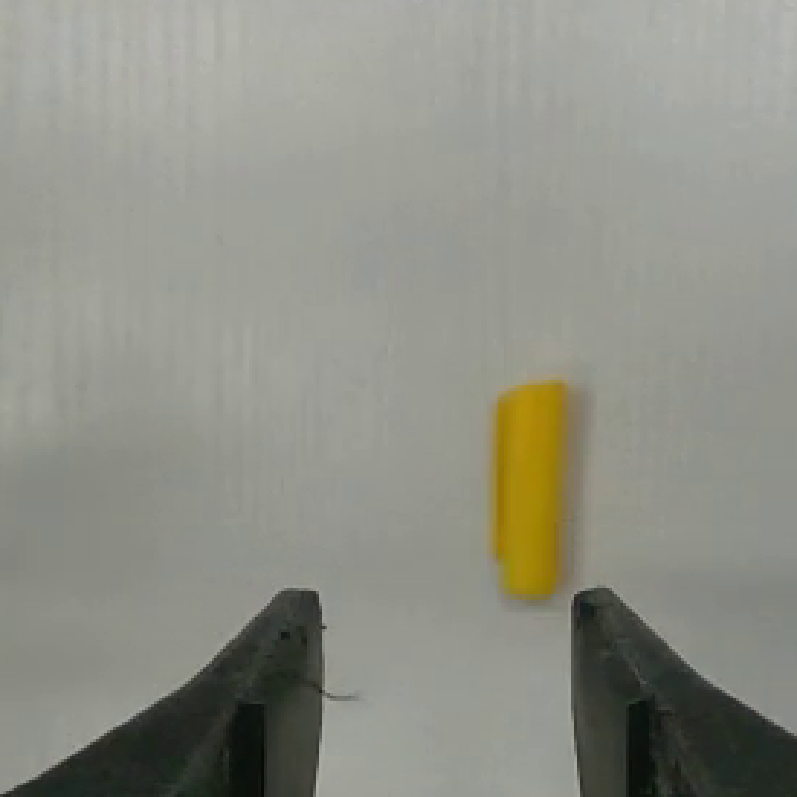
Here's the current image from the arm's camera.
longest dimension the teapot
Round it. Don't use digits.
not in view
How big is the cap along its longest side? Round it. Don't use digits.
four centimetres
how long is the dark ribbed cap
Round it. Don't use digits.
dark ribbed cap not visible
